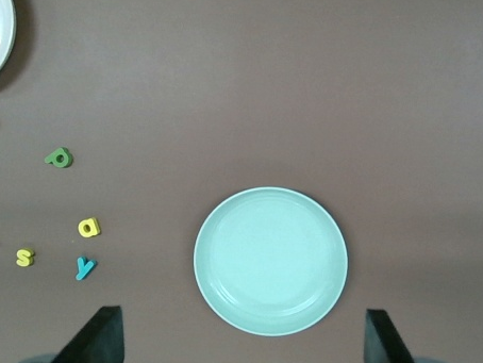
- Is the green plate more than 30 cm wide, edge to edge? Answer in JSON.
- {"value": false}
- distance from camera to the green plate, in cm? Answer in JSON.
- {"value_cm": 54.9}
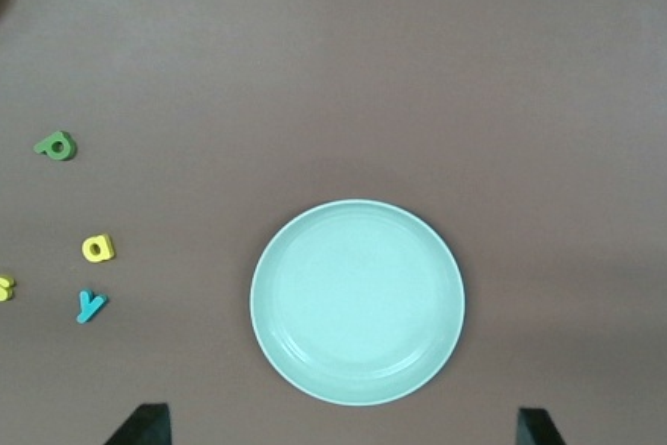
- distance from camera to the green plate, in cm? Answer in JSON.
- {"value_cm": 56.3}
